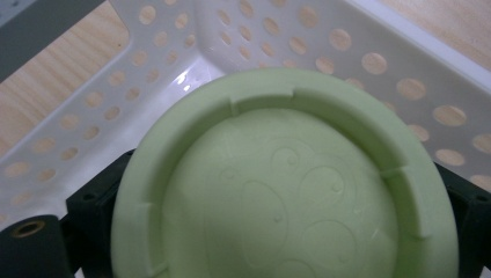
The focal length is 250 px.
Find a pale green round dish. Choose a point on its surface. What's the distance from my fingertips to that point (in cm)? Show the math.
Where the fingertips would meet: at (264, 158), depth ≈ 11.2 cm
Pale green round dish: at (281, 185), depth ≈ 6.3 cm
Forward = object depth - fingertip depth = 6.3 - 11.2 = -4.9 cm
Right of the fingertips ≈ 0.0 cm
Down from the fingertips ≈ 0.3 cm
Distance = √(forward² + right² + down²) = √((-4.9)² + 0.0² + 0.3²) = 4.9 cm
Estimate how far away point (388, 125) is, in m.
0.06
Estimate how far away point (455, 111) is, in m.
0.08
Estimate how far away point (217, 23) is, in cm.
13.1
